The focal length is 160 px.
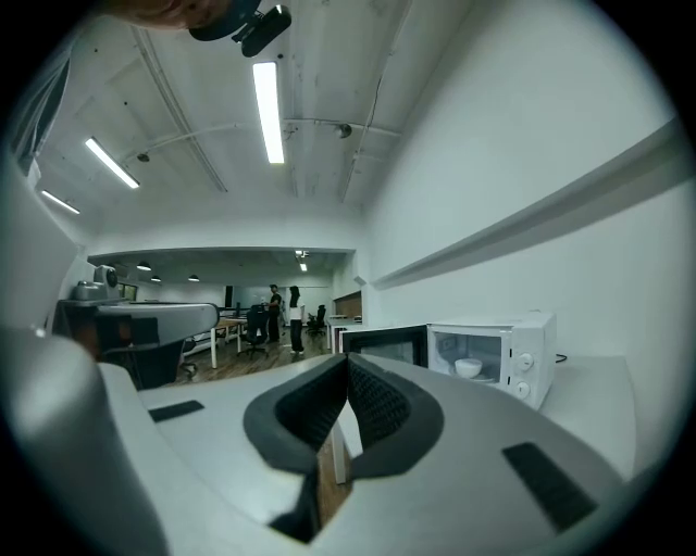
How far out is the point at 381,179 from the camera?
199.0 centimetres

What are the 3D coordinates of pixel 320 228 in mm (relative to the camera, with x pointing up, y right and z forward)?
(807, -481, 2656)

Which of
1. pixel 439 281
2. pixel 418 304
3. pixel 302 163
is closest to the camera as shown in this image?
pixel 439 281

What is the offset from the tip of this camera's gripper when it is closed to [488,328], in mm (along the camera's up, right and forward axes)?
(-82, 370, 235)

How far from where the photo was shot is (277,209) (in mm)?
2557

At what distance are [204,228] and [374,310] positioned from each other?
125.13 inches

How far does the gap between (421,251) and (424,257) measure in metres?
0.064

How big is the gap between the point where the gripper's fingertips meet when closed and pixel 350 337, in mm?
422

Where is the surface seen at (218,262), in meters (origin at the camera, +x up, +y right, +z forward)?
(0.456, -4.081, 4.318)

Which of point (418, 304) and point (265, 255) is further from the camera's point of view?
point (265, 255)

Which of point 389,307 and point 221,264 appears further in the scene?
point 221,264

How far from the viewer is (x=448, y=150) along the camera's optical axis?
86.3 cm

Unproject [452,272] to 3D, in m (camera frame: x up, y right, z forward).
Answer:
(0.036, 0.776, 1.110)

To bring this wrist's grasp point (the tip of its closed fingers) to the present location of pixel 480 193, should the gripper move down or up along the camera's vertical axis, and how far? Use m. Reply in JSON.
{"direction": "up", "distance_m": 0.511}

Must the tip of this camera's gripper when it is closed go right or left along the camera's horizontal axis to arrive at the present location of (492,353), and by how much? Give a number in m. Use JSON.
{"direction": "right", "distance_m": 0.590}

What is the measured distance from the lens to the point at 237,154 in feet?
5.640

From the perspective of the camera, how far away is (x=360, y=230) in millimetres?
2789

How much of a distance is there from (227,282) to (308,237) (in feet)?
11.609

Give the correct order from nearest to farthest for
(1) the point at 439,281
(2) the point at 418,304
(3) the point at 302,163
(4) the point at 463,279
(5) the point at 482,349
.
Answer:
(5) the point at 482,349, (4) the point at 463,279, (1) the point at 439,281, (2) the point at 418,304, (3) the point at 302,163

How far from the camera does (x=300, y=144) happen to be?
1634 mm

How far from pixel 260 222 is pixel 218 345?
2890 mm

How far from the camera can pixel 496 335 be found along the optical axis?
1.046ft

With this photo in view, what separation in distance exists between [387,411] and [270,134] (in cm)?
195.3

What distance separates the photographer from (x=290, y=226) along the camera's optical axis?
2.560 metres

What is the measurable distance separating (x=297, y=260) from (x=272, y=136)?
11.809 ft

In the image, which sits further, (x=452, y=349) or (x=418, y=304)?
(x=418, y=304)

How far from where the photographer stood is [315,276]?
15.896 ft
